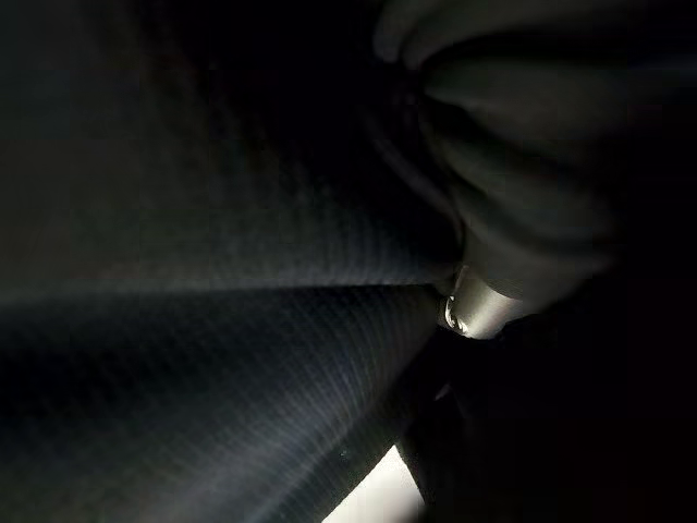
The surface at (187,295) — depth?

6.4 cm

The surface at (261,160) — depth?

6.3 cm

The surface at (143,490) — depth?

6.3 cm

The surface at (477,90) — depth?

6.7 cm

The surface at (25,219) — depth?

5.1 cm

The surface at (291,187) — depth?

6.7 cm

